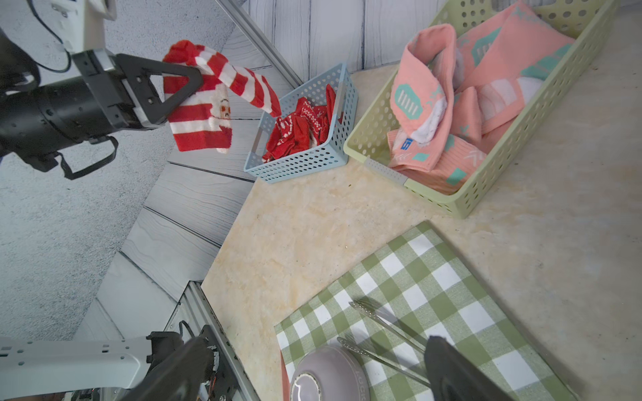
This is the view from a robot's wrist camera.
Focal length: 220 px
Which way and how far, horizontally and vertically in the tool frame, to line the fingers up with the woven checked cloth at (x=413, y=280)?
right by 128 millimeters, then down by 123 millimeters

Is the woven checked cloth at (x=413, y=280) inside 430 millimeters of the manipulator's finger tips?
yep

